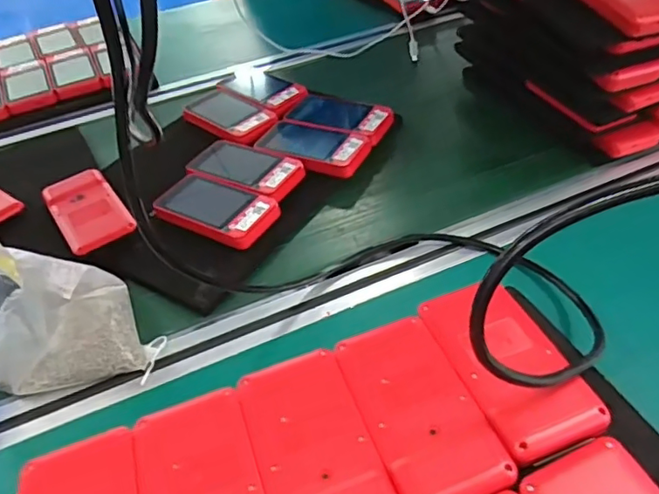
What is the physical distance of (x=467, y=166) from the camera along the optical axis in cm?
66.8

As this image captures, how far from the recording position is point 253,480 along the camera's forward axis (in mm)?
296

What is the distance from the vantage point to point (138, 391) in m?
0.442

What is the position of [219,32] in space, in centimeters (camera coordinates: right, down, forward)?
(-21.8, -42.6, 112.2)

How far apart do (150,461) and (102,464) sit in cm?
2.7

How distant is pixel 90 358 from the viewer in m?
0.442

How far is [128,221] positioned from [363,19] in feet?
2.583

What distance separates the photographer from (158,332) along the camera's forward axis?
0.482 meters

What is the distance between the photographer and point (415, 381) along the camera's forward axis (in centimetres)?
32.9

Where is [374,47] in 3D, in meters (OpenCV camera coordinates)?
(0.066, -0.294, 0.826)

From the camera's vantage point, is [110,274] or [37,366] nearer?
[37,366]

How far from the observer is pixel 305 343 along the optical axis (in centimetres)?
46.5

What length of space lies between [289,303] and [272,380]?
15.4 cm

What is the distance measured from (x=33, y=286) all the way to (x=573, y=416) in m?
0.371

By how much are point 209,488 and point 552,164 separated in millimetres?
537

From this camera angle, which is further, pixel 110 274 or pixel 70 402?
pixel 110 274

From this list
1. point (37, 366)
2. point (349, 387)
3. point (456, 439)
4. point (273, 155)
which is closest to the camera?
point (456, 439)

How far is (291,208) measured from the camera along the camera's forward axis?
0.567m

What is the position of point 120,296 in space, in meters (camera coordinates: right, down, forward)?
(-0.175, 0.041, 0.478)

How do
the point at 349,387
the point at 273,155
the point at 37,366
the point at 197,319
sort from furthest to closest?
the point at 273,155
the point at 197,319
the point at 37,366
the point at 349,387

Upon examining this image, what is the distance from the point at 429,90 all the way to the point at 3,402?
0.637 metres

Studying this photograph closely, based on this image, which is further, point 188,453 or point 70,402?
point 70,402

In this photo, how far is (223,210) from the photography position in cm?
54.5
